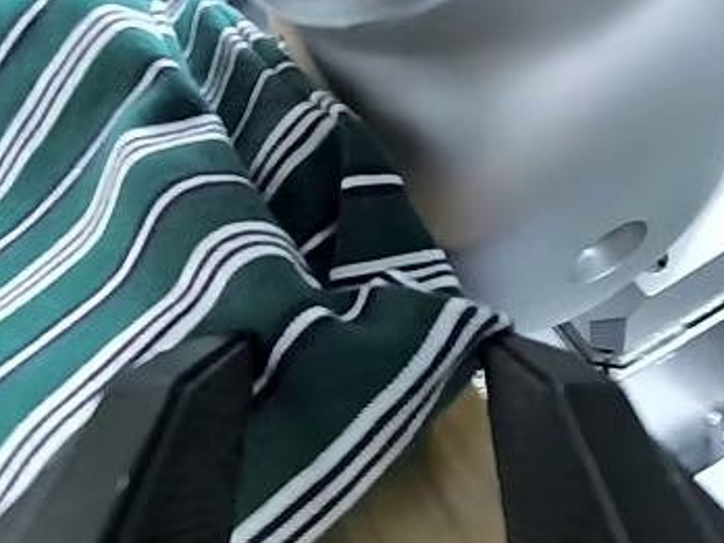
point column 375, row 277 compared to point column 596, row 148, nearer ... point column 375, row 277
depth to point column 132, row 46 (inches) ... 5.4
foreground pick, point column 192, row 346 vs point column 654, row 175 ... point column 192, row 346
point column 132, row 46 to point column 654, row 175 straight line (inches) ... 4.6
point column 714, row 7 depth from viewpoint (inches) ... 4.7
camera depth of point column 159, row 215 (inches) ... 4.7
